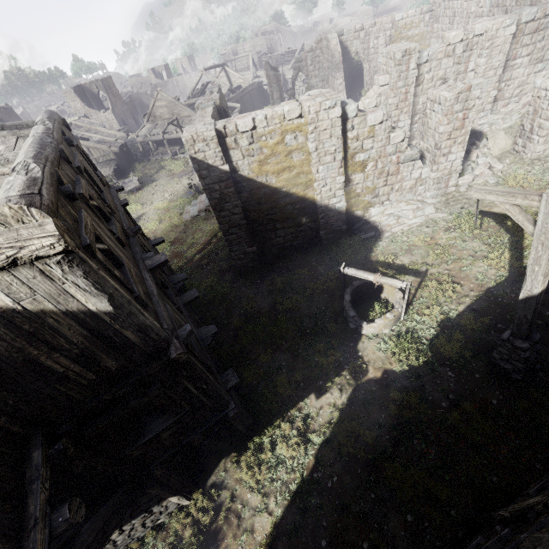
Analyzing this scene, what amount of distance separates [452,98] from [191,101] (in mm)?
36961

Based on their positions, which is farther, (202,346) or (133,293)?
(202,346)

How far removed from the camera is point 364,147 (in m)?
11.5

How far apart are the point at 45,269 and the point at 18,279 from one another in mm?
284

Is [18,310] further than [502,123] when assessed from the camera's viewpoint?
No

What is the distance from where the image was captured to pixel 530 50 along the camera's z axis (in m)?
14.2

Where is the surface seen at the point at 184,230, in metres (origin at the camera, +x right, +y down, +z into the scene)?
(-7.07, -3.49, 21.66)

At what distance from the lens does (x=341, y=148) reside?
11133mm

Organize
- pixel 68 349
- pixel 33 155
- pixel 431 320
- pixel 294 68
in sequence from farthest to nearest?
1. pixel 294 68
2. pixel 431 320
3. pixel 33 155
4. pixel 68 349

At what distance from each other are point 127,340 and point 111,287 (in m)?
0.95

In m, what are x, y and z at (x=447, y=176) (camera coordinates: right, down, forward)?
(7.95, -4.52, 12.62)

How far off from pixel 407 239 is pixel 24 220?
1264cm

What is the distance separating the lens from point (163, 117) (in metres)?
33.4

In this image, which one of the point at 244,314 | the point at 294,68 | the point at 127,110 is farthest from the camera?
the point at 127,110

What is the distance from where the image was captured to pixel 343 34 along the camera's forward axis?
23.9 meters

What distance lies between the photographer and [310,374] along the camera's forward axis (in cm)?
930

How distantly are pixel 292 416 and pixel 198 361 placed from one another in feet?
12.8

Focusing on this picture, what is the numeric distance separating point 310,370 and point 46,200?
840 centimetres

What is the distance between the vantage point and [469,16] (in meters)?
20.3

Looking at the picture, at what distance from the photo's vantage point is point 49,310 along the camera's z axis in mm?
3480

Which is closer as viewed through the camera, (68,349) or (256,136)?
(68,349)

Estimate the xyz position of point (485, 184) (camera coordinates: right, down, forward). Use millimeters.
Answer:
(9677, -4102, 12562)

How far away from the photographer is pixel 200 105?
1330cm
